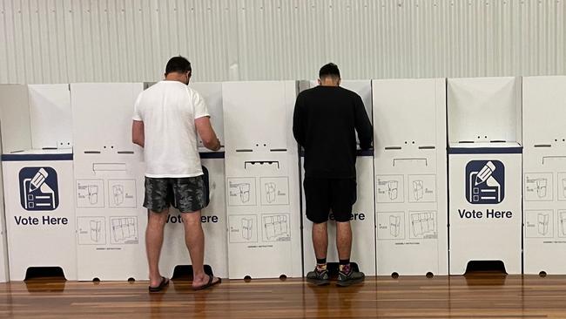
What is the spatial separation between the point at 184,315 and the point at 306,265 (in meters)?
1.08

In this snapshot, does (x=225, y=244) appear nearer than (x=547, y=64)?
Yes

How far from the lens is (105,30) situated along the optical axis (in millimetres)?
5766

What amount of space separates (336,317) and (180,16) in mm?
3319

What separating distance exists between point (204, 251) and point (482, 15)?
10.6 ft

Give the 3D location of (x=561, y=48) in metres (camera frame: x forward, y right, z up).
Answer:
(5.55, 2.46, 0.98)

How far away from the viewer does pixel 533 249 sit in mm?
4285

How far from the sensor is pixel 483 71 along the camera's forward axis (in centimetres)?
559

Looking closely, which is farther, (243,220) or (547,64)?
(547,64)

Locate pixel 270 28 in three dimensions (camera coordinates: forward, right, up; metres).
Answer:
(5.67, -0.11, 1.18)

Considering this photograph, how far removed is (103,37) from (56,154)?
5.70ft

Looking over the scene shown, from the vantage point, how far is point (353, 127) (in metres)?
4.09

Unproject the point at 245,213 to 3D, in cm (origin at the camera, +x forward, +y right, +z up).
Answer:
(437, -26, -37)

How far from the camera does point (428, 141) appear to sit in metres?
4.25

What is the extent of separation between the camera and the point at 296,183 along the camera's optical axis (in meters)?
4.33

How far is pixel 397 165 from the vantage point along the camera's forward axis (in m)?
4.28

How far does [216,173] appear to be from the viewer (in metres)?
4.37

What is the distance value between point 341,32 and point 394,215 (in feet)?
6.63

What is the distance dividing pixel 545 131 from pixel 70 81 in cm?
412

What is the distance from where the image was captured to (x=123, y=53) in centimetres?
578

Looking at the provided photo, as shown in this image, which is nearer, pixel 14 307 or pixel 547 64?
pixel 14 307
